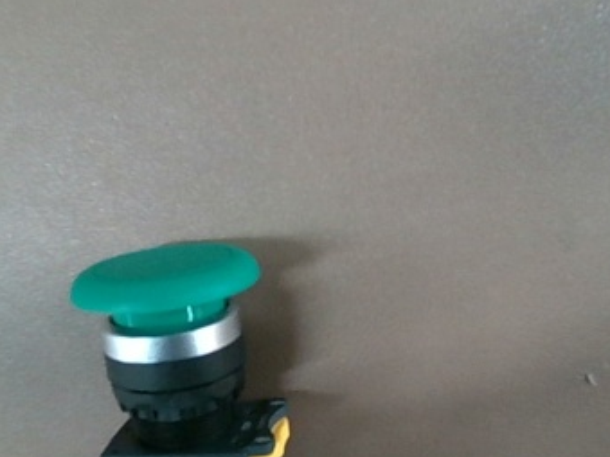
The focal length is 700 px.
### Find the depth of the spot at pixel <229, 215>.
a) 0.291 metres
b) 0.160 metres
b

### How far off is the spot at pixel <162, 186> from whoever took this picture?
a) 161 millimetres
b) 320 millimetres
a

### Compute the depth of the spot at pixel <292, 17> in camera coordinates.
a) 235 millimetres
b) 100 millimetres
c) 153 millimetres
c

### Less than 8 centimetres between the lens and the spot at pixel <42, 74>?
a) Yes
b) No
b

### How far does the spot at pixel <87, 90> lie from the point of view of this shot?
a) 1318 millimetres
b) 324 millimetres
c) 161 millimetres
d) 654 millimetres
c

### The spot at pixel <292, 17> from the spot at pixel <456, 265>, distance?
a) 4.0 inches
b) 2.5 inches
b

